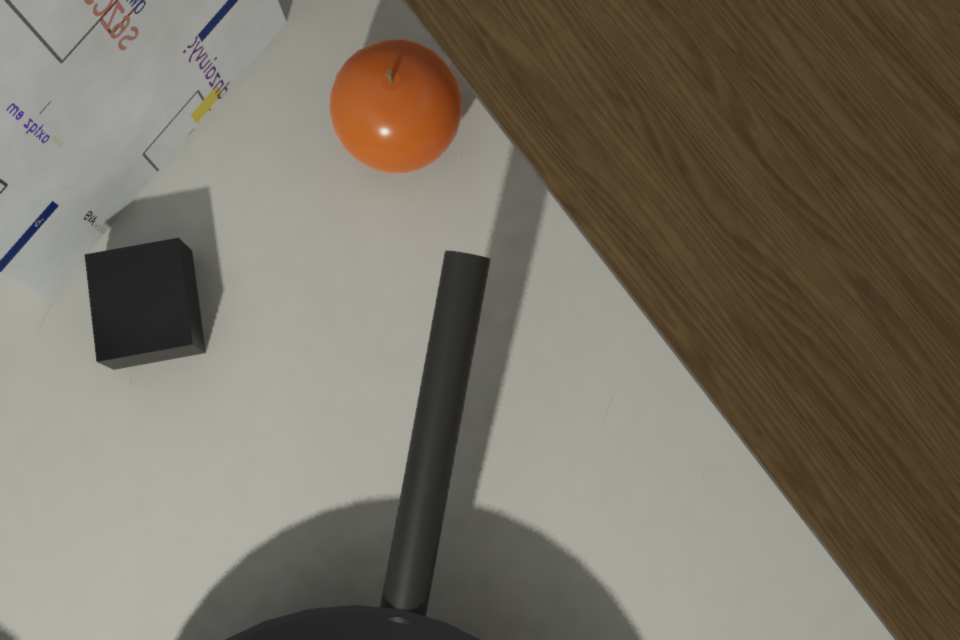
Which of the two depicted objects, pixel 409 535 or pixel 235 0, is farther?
pixel 235 0

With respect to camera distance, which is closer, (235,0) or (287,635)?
(287,635)

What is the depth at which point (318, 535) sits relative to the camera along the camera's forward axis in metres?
0.531

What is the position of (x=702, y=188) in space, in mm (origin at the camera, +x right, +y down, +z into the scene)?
(296, -175, 1398)

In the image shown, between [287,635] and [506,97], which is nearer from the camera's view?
[287,635]

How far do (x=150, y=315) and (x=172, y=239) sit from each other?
0.041 m

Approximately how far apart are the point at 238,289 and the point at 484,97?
92.4cm

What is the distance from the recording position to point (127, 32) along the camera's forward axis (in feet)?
1.531

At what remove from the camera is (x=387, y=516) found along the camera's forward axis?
0.533 meters

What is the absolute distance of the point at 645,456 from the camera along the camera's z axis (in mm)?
538

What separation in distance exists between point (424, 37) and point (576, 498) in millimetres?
266

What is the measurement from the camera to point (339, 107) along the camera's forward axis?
1.718ft

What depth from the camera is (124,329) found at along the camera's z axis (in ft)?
1.731

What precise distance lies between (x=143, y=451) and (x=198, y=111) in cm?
18.3

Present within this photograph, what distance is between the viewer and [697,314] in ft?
4.471

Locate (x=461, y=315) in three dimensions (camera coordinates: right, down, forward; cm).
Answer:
(-0.9, -0.2, 48.2)

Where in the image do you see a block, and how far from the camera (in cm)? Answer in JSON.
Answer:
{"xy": [144, 304], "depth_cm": 53.0}

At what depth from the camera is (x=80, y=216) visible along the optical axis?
0.531m
